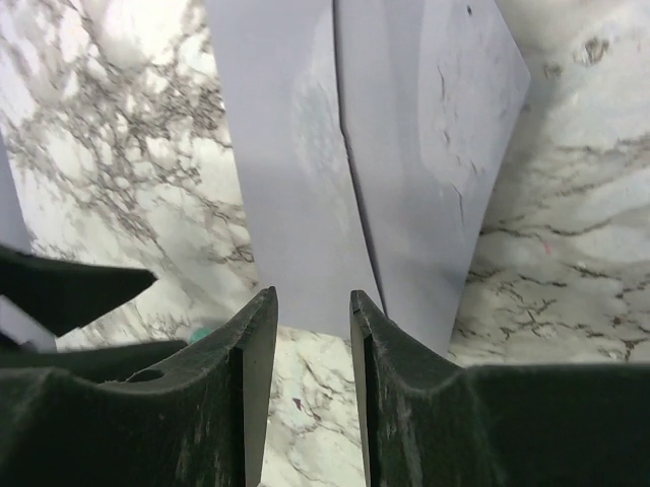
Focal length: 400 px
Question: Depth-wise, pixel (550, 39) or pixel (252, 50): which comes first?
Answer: Pixel (550, 39)

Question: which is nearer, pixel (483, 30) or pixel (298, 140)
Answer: Pixel (483, 30)

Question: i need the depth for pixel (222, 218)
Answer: Around 26.7 centimetres

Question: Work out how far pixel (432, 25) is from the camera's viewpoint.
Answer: Around 15.3 centimetres

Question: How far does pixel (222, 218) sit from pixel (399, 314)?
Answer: Around 13.8 centimetres

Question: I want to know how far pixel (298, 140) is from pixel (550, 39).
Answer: Around 11.7 centimetres

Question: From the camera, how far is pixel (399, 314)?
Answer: Around 19.3 centimetres

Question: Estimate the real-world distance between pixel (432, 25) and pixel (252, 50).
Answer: Around 10.1 centimetres

